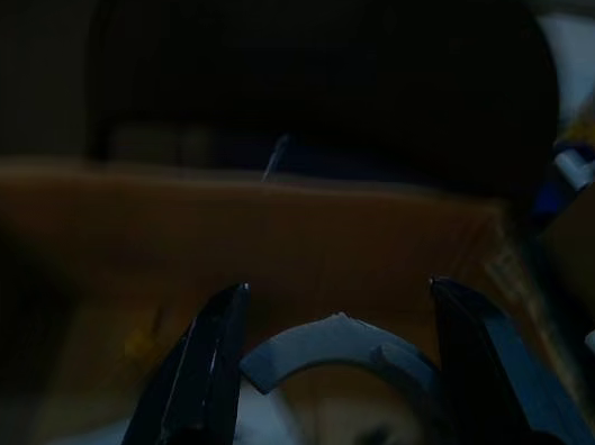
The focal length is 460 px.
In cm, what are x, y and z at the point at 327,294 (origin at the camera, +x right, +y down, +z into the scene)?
(2.8, 6.7, 41.8)

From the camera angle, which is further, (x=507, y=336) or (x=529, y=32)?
(x=529, y=32)

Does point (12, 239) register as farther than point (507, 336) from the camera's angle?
Yes

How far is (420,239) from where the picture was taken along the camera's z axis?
37.0 centimetres

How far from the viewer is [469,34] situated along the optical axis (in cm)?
33.8

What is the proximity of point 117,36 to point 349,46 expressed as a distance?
0.194 meters

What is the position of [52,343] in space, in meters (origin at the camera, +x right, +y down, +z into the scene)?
(-0.233, 0.115, 0.435)

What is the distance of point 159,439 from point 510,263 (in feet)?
1.005

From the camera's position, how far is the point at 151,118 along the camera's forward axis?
407mm

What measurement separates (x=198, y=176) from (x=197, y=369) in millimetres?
287

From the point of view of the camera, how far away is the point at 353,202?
0.349m

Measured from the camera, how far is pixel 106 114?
0.412m

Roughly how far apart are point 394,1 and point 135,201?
24.4cm

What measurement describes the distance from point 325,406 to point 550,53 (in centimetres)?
33.5

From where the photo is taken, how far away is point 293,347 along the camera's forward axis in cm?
9.5

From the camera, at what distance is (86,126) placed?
42.9cm

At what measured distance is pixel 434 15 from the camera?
338 millimetres

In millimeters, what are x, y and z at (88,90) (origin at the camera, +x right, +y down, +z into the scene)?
(-186, -117, 411)

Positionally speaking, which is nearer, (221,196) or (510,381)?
(510,381)

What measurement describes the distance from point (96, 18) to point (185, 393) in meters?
0.401

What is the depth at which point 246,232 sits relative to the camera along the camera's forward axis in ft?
1.203
